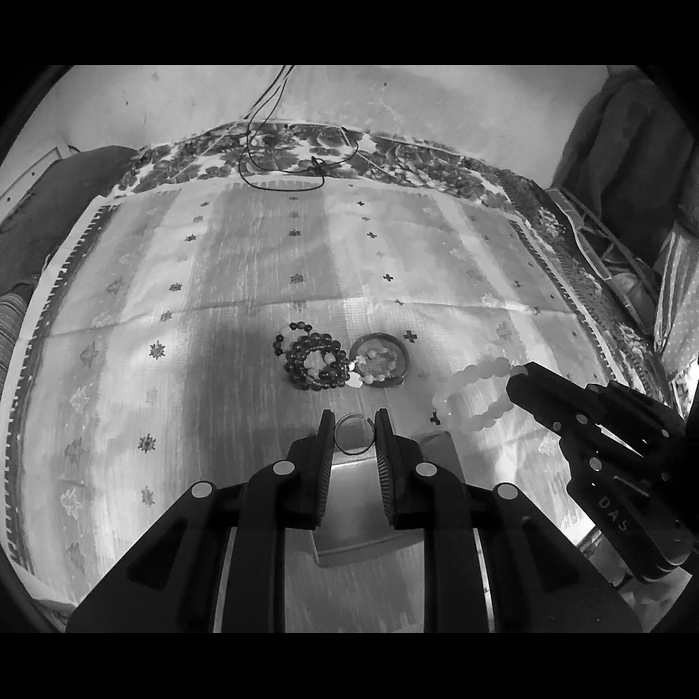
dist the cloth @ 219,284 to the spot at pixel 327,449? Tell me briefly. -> About 0.334 metres, straight-line.
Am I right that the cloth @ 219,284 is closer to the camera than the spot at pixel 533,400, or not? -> nope
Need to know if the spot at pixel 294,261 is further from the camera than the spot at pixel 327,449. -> yep
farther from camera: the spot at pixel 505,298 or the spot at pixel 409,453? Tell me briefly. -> the spot at pixel 505,298
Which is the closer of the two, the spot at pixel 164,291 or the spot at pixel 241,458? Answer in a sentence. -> The spot at pixel 241,458 is nearer the lens.
